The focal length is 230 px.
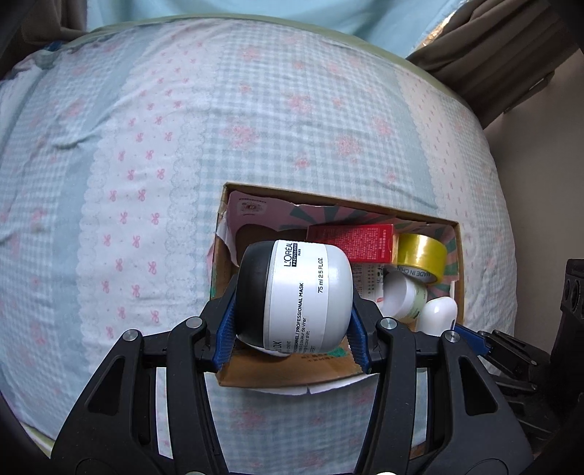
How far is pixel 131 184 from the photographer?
23.5 cm

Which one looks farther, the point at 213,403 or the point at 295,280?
the point at 213,403

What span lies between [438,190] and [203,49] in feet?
1.791

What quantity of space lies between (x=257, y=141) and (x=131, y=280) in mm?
248

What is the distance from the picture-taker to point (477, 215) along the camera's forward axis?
0.423 meters

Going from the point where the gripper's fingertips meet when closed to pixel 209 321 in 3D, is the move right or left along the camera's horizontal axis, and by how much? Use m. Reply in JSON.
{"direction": "left", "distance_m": 0.031}

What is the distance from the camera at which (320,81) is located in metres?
0.361

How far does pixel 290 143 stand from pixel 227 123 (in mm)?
97

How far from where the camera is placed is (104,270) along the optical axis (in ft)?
0.662

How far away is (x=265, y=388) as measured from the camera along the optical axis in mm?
148

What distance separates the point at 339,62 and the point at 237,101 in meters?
0.265

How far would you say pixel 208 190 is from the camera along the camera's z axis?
0.869 ft

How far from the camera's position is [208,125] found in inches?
11.16

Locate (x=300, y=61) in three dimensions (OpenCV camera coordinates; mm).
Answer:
(14, -319, 359)

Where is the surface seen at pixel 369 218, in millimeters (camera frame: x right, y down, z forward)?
(84, -6, 236)

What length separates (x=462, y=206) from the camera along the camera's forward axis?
0.408 meters

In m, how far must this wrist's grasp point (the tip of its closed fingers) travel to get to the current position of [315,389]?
0.124

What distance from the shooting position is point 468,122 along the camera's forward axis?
1.704 ft

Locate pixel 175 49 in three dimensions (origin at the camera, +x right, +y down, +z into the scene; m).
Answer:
(-0.230, -0.343, 0.294)

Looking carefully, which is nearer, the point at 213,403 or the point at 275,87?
the point at 213,403

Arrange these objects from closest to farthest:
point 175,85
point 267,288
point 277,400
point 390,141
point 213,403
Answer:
point 267,288, point 213,403, point 277,400, point 175,85, point 390,141

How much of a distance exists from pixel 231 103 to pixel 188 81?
9.7cm

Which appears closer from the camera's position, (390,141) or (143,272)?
(143,272)

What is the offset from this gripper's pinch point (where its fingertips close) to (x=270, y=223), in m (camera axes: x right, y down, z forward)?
(-0.026, -0.035, 0.123)

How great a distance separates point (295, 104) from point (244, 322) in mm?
344

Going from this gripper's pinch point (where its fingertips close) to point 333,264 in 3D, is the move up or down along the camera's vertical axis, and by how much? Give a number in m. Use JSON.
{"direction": "up", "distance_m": 0.019}

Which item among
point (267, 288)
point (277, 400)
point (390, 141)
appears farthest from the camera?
point (390, 141)
